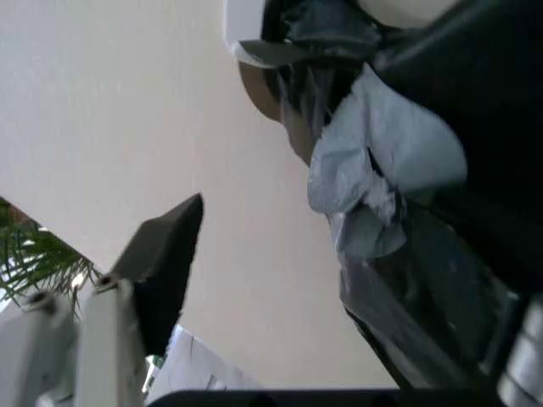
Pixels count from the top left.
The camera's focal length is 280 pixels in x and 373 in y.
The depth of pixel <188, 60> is 20.2 cm.
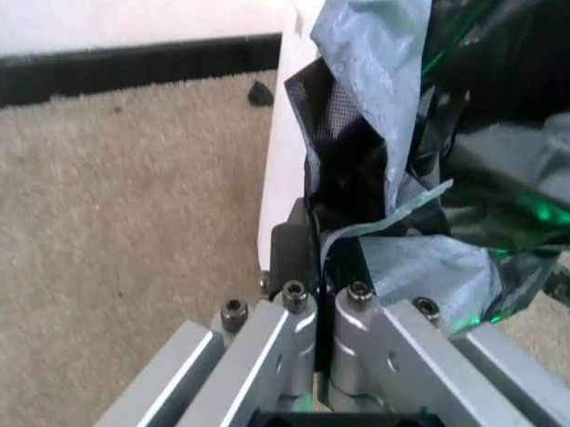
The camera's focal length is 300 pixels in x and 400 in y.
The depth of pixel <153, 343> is 30.8 cm.
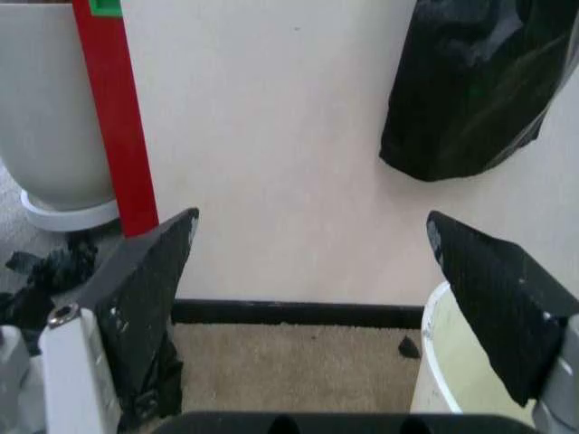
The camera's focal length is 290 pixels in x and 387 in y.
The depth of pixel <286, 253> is 64.2 cm.
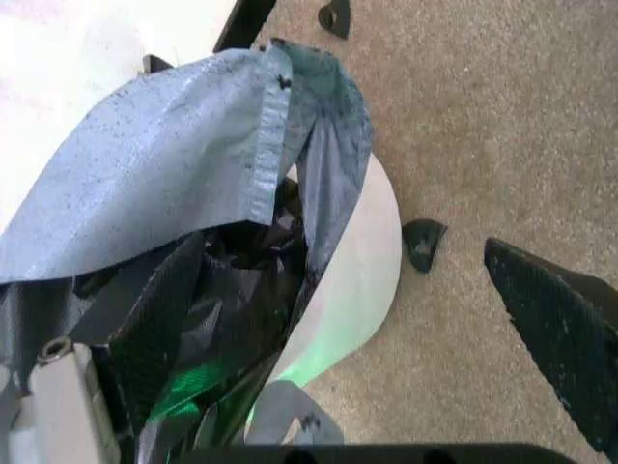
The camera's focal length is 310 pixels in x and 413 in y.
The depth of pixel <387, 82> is 35.0 cm.
